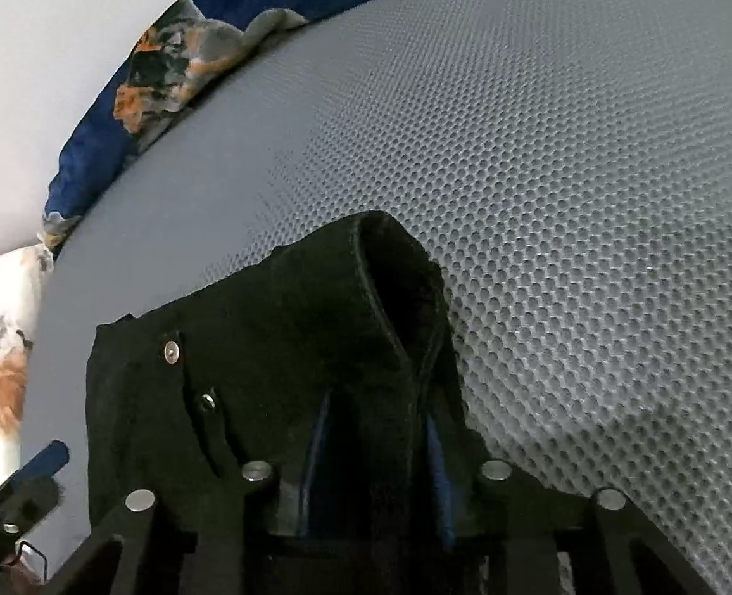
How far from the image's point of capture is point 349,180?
21.3cm

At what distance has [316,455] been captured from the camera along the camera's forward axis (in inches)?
3.47

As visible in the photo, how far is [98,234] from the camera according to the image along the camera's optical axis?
1.523ft

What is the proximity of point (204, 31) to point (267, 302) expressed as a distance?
1.262 feet

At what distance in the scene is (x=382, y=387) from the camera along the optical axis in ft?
0.378

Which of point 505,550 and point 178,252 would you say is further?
point 178,252

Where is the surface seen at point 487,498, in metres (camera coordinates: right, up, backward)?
(0.025, -0.042, -0.071)

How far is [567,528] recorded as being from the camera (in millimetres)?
62

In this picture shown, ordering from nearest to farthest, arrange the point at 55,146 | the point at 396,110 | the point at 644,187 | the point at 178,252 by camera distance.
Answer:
the point at 644,187
the point at 396,110
the point at 178,252
the point at 55,146

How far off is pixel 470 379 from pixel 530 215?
0.234ft

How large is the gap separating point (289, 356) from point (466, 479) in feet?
0.248

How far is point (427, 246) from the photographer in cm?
17.0

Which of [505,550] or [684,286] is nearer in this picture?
[505,550]

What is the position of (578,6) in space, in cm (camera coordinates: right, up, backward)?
(14.0, 19.3, -17.5)

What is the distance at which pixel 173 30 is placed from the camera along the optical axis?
1.109 feet

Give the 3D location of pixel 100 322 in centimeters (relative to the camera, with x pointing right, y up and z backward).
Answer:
(-28.2, -2.6, -34.5)

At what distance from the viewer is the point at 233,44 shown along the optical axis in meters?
0.348

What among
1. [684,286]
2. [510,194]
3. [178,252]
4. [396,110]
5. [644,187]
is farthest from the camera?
[178,252]

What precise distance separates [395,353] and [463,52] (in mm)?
205

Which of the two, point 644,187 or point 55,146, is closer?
point 644,187

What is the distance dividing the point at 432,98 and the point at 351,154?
0.059m

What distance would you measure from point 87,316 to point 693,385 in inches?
20.71

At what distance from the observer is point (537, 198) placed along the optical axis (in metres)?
0.150
